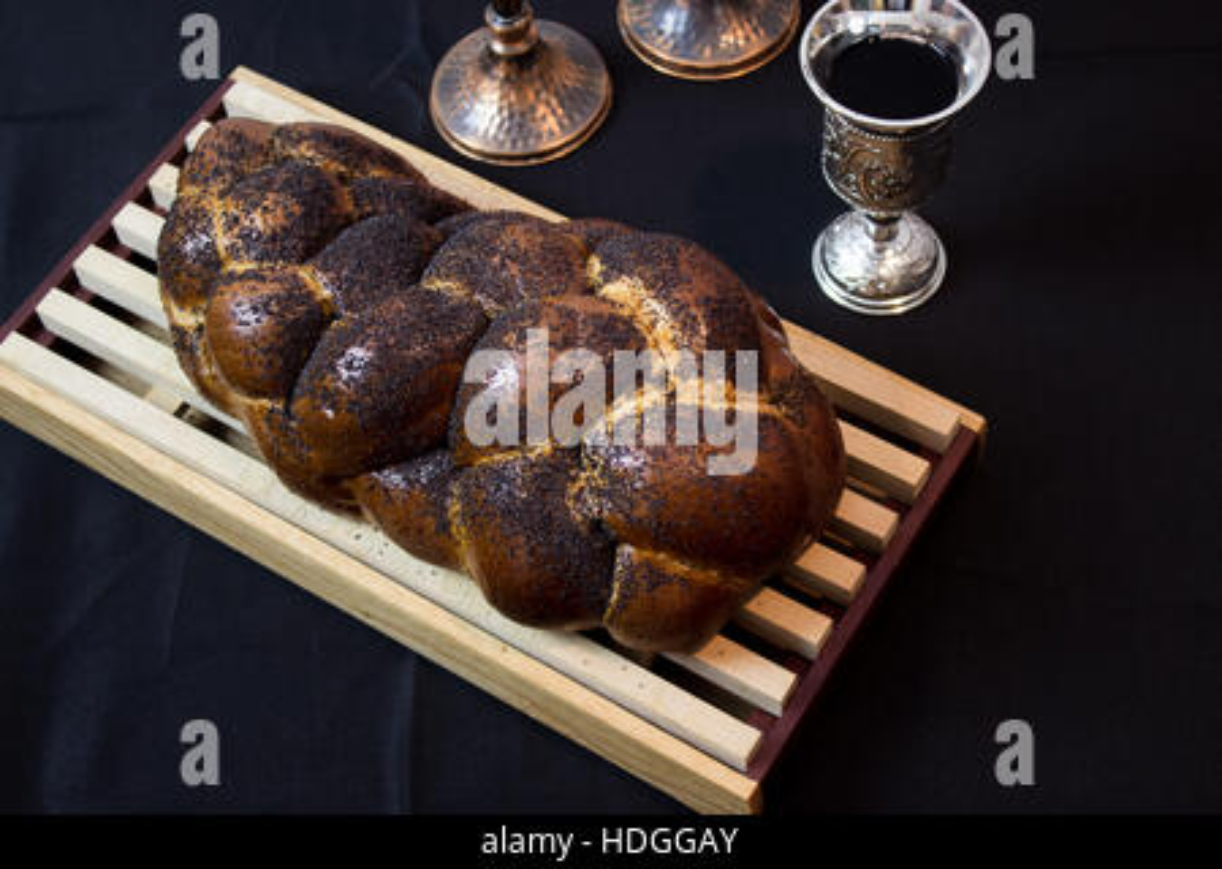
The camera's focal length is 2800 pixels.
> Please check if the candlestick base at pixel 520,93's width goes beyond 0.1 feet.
Yes
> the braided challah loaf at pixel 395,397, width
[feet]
0.5
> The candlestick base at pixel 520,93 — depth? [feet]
4.5
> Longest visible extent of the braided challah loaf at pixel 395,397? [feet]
1.0
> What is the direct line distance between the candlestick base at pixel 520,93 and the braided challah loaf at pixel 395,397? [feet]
0.9
